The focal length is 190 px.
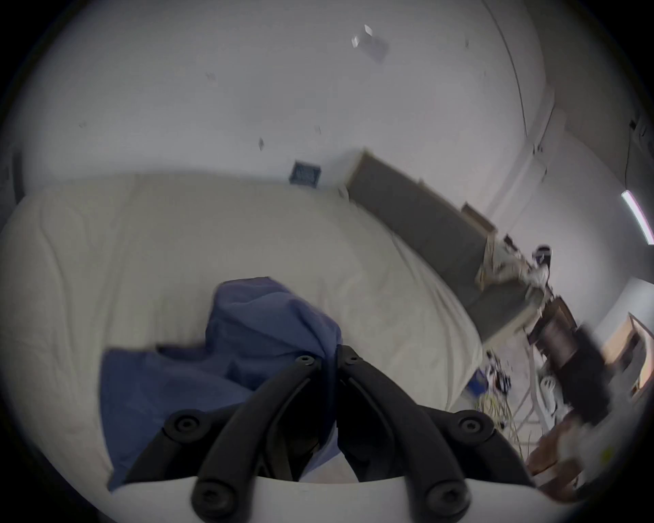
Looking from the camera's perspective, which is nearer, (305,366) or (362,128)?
(305,366)

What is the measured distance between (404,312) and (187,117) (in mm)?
1137

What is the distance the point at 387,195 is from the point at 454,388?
0.869 metres

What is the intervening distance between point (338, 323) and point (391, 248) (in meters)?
0.461

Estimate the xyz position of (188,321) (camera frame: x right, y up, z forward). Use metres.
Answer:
(-0.235, -0.101, 0.265)

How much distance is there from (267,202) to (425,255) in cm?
66.9

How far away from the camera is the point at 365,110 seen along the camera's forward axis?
2.941 ft

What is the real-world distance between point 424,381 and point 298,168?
1.122 m

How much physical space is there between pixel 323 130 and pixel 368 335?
3.347 ft

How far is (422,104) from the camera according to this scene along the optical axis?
96.5 cm

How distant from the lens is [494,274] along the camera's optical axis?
0.494 m

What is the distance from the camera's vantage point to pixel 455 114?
1.115 metres

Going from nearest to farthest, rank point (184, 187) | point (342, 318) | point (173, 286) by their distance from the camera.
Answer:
1. point (173, 286)
2. point (342, 318)
3. point (184, 187)

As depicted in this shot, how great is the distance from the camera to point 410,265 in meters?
0.712

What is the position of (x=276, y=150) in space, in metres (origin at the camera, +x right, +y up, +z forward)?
(-0.266, 0.581, 0.881)

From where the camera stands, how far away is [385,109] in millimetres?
932

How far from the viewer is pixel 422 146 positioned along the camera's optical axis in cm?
127.6

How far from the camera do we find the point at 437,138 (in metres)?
1.265

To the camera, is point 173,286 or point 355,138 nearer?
point 173,286

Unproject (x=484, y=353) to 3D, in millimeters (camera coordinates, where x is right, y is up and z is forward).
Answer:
(599, -351, 526)

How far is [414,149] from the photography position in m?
1.275

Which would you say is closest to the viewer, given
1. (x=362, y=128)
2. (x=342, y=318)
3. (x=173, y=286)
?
(x=173, y=286)

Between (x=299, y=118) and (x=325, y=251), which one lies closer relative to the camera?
(x=325, y=251)
